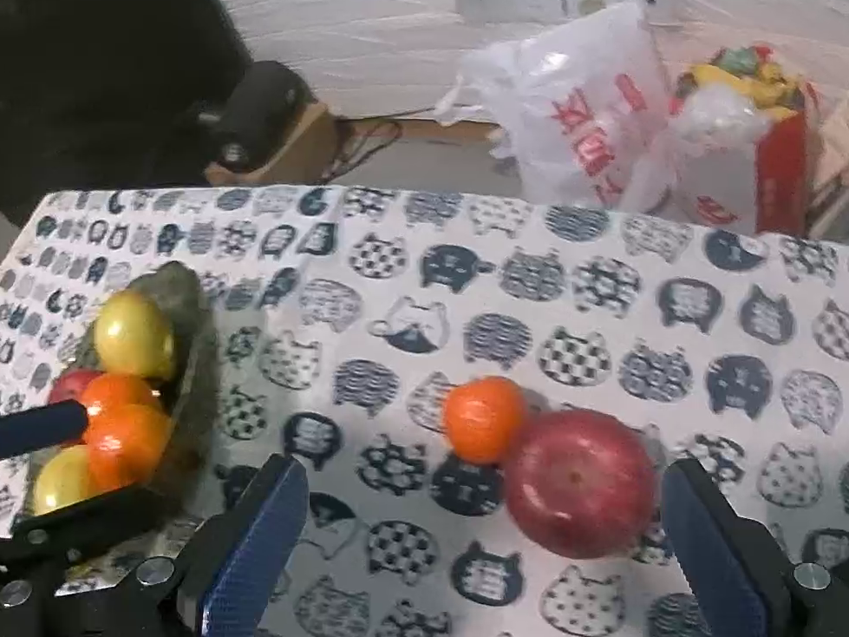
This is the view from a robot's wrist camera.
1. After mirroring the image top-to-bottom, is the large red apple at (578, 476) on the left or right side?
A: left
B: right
B
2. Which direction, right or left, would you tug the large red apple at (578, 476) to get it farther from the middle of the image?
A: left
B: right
B
